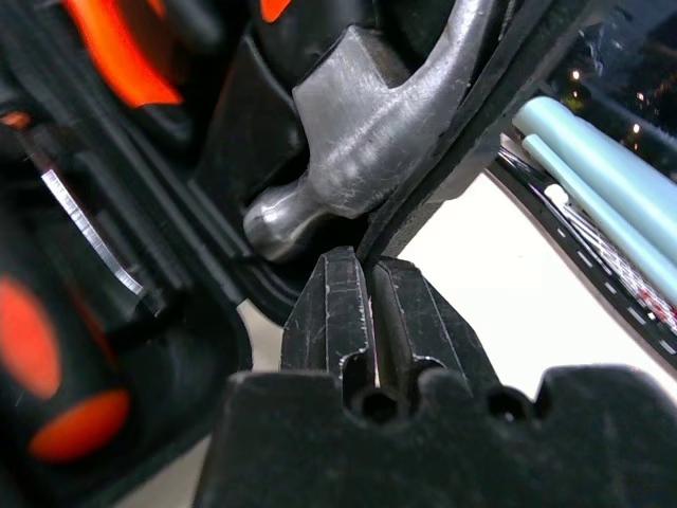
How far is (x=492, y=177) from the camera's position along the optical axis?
16.07 inches

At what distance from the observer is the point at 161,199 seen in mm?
161

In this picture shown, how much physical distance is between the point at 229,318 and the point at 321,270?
0.230 ft

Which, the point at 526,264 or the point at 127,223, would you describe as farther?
the point at 526,264

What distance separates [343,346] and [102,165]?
5.41 inches

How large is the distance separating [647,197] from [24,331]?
0.484 meters

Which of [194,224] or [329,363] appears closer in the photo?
[329,363]

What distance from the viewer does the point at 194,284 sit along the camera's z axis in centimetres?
14.8

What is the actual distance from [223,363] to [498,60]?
0.119 metres

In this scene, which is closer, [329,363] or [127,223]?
[329,363]

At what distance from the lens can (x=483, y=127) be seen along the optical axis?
83mm

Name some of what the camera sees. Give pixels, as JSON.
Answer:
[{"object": "hammer", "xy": [359, 159]}]

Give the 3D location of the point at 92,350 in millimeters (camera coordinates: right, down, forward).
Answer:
(-66, 27, 113)

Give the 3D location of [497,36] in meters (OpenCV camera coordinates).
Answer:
(0.033, -0.044, 0.085)

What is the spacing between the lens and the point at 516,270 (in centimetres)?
30.4

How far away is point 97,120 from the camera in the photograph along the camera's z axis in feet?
0.556

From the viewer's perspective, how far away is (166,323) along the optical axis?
0.142m

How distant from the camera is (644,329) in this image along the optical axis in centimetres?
32.0
